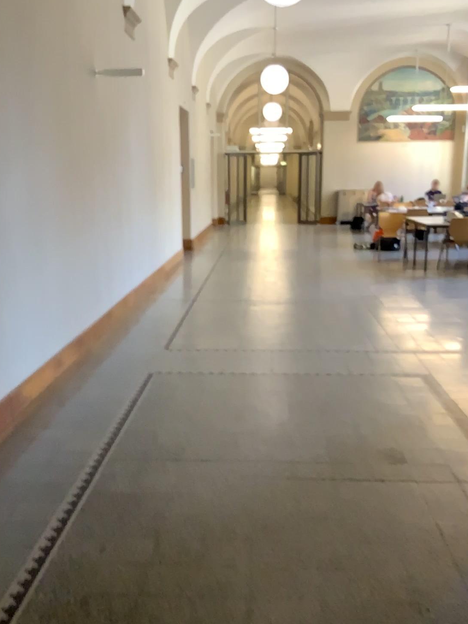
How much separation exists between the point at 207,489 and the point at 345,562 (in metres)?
0.87

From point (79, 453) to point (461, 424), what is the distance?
7.44 feet

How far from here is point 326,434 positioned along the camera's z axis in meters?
4.07

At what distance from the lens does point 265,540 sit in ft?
9.46

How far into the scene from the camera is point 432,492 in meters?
3.32

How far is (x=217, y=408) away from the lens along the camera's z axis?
4502 mm

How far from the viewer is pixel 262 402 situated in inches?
182

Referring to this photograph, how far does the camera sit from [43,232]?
4.75 meters

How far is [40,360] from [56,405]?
384 millimetres

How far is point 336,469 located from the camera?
11.8ft

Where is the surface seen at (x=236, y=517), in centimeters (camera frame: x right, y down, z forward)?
(1, 92, 307)

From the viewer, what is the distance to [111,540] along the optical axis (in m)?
2.87

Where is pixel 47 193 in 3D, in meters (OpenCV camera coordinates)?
(-1.30, -0.82, 4.81)

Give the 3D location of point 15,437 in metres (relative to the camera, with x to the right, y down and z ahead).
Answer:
(-1.28, 0.74, 4.03)

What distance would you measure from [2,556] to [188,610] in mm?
838

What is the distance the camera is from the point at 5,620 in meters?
2.33
